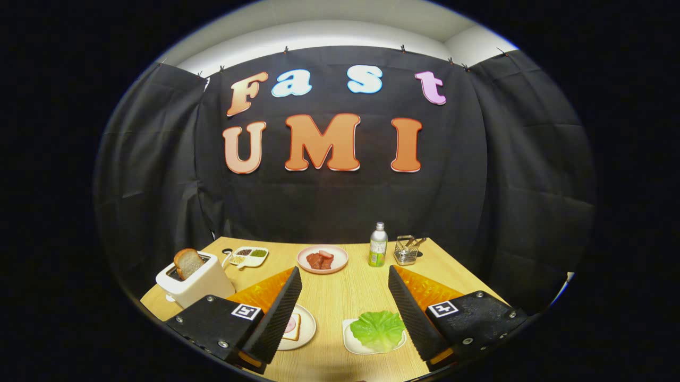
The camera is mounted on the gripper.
The distance of the surface at (222, 103) from the wooden table at (340, 302) is about 52.1 inches.
Of the wooden table at (340, 302) and the surface at (352, 134), the camera is closer to the wooden table at (340, 302).
As far as I can tell, the surface at (436, 241) is 33.5 inches from the camera.
Compared with the surface at (378, 271), the surface at (464, 249) is farther from the lens by 9.1 inches.
Of the surface at (222, 103) and the surface at (271, 321), the lower depth value goes to the surface at (271, 321).
The surface at (486, 173) appears at a camera distance of 27.7 inches.
